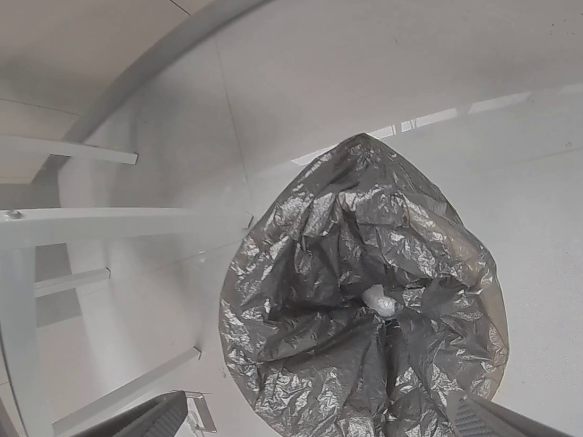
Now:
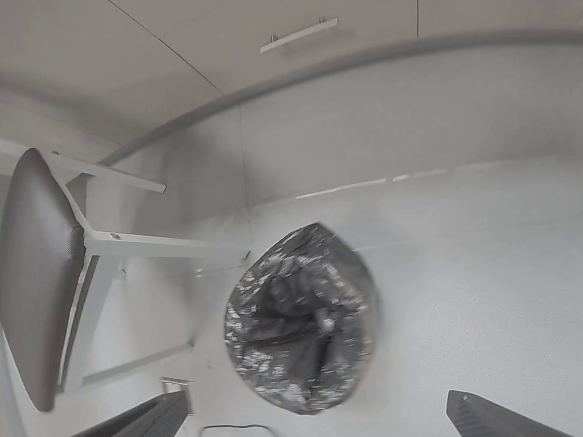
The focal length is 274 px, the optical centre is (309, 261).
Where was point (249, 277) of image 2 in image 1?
[250, 248]
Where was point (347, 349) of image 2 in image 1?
[454, 359]
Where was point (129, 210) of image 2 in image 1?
[103, 195]
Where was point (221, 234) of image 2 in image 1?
[213, 201]
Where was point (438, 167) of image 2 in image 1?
[501, 68]
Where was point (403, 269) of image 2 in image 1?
[476, 212]
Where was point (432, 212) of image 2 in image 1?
[505, 129]
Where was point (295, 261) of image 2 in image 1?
[336, 202]
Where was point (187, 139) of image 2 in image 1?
[157, 92]
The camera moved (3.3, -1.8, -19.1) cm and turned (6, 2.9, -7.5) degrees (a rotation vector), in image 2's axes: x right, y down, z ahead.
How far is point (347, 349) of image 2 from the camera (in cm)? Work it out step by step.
In image 1: (454, 359)
Lens distortion: too large to triangulate
Depth ≈ 36.7 cm
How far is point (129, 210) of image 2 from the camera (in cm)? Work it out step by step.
In image 1: (103, 195)
Lens distortion: too large to triangulate
Depth ≈ 83.8 cm
